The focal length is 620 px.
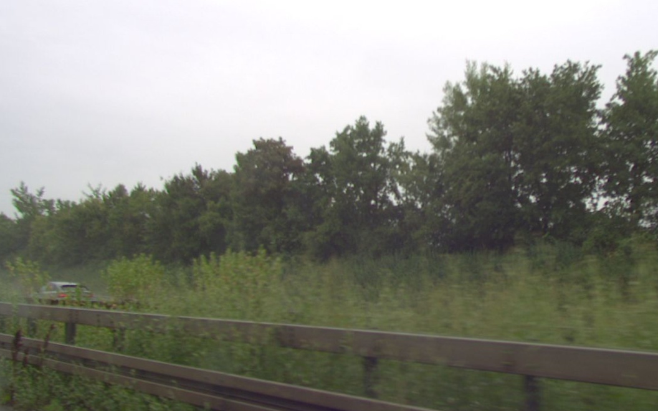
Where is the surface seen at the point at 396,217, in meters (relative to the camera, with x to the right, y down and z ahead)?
(4.68, 0.82, 42.46)

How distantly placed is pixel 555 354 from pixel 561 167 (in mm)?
29252

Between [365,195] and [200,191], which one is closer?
[365,195]

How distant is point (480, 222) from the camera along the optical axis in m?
32.5

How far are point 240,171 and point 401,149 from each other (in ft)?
51.6

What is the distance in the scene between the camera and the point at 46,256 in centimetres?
7799

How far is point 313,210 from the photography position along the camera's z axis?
160ft

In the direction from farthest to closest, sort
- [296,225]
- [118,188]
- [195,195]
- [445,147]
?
1. [118,188]
2. [195,195]
3. [296,225]
4. [445,147]

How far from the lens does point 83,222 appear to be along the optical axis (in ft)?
240

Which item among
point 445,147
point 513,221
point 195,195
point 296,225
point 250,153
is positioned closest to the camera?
point 513,221

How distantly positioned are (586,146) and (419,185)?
1019cm

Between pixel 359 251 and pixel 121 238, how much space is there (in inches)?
1539

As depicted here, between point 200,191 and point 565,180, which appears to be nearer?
point 565,180

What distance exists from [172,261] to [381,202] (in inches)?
1047

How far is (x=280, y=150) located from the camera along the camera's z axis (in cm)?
5162

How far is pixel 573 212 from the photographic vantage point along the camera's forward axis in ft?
106

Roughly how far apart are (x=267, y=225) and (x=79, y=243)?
110 ft

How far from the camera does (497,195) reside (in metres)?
32.8

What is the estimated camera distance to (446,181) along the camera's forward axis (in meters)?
37.0

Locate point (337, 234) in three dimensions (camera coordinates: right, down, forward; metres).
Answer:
(0.64, 1.93, 42.16)

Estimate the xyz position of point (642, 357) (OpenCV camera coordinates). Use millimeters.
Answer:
(1722, 803, 3207)

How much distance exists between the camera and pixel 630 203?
34857mm

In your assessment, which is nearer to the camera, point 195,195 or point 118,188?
point 195,195
